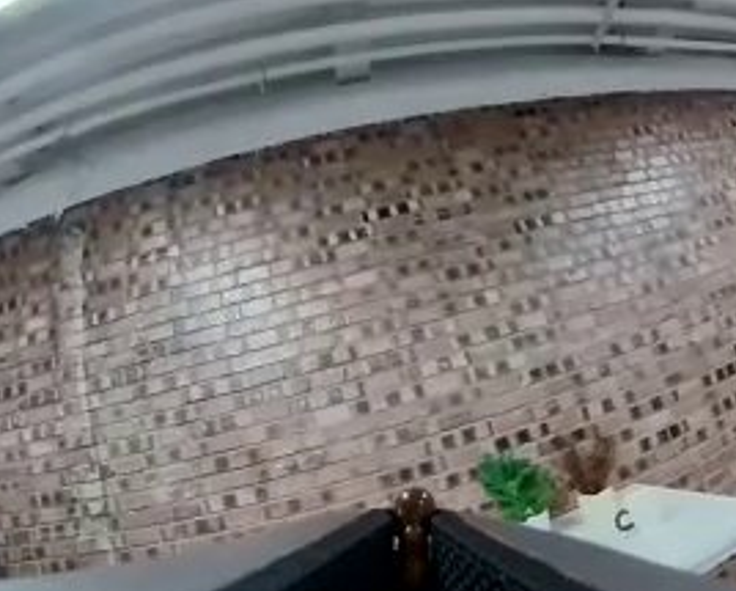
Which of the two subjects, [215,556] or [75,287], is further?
[75,287]

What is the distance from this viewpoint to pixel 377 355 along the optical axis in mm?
1350

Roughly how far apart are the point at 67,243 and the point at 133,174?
390mm

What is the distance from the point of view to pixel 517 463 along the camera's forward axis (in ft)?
3.42

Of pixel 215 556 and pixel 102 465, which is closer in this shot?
pixel 215 556

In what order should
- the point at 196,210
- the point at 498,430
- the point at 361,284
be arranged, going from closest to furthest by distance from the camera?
1. the point at 498,430
2. the point at 361,284
3. the point at 196,210

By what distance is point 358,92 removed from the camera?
1.72 metres

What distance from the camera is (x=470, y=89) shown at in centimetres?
171.1

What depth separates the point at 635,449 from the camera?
47.09 inches

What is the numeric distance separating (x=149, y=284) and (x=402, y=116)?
3.914ft

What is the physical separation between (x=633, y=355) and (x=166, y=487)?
1.67 meters

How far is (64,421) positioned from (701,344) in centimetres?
239.4

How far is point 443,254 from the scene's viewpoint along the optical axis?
4.788 ft

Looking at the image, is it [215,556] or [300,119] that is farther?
[300,119]

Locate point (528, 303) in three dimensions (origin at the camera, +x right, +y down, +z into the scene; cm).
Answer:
(56.1, 2.6, 138.6)

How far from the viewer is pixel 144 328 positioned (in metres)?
1.42

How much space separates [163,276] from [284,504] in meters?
0.91

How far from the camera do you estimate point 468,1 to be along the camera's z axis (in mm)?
1517

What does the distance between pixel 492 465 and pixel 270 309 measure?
0.88 m

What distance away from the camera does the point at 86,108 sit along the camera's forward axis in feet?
4.70

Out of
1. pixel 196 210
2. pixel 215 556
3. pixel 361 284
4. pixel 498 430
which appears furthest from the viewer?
pixel 196 210

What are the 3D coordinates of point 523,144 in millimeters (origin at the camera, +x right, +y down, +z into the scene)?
(637, -641, 1613)

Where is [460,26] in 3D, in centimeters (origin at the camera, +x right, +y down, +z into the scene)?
(32.6, -102.7, 140.6)
